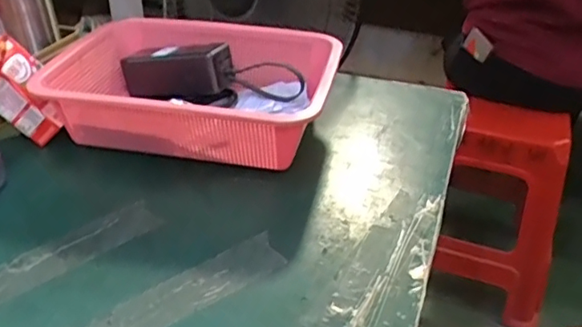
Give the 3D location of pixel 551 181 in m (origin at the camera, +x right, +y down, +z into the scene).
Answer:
(0.542, 0.038, 1.161)

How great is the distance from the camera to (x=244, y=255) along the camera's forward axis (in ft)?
1.521

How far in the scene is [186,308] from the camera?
16.37 inches

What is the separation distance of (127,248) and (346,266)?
0.604 feet

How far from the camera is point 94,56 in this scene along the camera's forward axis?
2.072 ft

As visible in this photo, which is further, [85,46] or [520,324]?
[520,324]

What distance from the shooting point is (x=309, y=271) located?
452 millimetres

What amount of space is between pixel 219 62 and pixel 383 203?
0.248 m

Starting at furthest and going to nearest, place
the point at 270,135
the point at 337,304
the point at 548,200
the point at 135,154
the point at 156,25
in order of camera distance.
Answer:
the point at 548,200 > the point at 156,25 > the point at 135,154 > the point at 270,135 > the point at 337,304

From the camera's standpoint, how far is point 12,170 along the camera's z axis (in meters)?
0.558

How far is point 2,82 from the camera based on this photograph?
0.565 meters

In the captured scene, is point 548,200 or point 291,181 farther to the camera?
point 548,200

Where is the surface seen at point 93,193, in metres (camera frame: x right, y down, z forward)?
(-0.192, 0.029, 0.535)

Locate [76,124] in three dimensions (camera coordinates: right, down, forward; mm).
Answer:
(-218, -40, 562)

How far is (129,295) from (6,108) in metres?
0.278

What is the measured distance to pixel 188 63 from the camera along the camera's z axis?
61.2 centimetres

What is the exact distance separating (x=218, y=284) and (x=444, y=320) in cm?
99.7

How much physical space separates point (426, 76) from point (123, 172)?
1949mm

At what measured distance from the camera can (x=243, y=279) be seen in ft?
1.450

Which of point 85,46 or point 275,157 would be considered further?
point 85,46

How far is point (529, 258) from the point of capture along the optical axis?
4.109 ft

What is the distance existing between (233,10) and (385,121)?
0.326 meters

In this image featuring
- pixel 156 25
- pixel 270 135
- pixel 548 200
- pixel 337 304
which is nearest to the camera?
pixel 337 304
